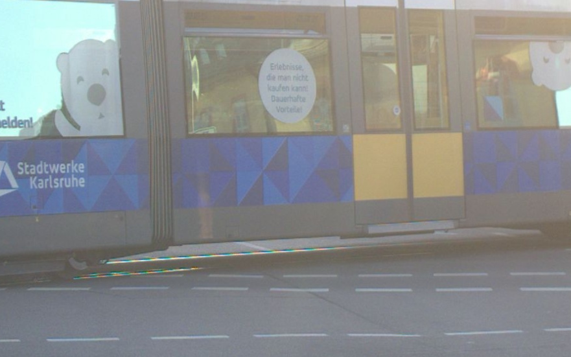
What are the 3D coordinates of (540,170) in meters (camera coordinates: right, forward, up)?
(2.69, 23.56, 0.08)

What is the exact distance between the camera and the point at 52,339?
15.0 m

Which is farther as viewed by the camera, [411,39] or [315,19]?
[315,19]

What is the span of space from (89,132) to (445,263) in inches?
176

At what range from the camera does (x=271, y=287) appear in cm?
1944

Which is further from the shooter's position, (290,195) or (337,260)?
(337,260)

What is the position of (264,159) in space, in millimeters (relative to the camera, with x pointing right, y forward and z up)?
(-198, 21068, 183)

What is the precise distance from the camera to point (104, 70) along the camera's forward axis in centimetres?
1977

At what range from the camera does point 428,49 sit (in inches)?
915

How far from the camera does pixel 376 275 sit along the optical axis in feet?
67.2

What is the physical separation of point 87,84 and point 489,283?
13.0 feet

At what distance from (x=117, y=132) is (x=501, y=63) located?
5.17 metres

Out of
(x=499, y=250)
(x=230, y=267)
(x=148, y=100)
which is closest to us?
(x=148, y=100)

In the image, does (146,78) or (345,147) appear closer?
(146,78)

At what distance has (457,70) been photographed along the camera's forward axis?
899 inches

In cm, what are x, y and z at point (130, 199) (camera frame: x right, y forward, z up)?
(-140, 2003, -19)

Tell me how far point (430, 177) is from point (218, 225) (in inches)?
109

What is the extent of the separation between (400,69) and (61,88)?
14.1ft

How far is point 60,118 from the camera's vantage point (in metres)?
19.4

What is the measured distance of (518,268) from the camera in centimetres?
2113

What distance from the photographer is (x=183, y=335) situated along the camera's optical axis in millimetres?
15495

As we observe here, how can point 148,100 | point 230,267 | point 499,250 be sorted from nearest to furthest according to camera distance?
point 148,100
point 230,267
point 499,250

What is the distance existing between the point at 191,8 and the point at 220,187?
169 cm
